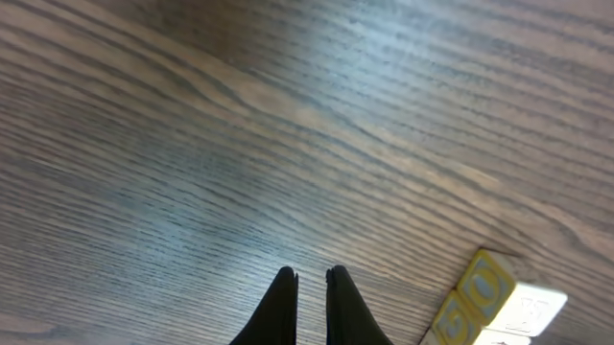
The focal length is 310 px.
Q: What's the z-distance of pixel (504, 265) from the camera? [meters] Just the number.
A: 0.155
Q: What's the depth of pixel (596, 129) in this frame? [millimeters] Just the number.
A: 150
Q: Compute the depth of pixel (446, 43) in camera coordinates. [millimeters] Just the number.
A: 129
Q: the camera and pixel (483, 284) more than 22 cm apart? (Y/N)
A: N
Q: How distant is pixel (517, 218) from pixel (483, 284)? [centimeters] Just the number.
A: 4.0
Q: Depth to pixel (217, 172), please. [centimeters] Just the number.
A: 14.0
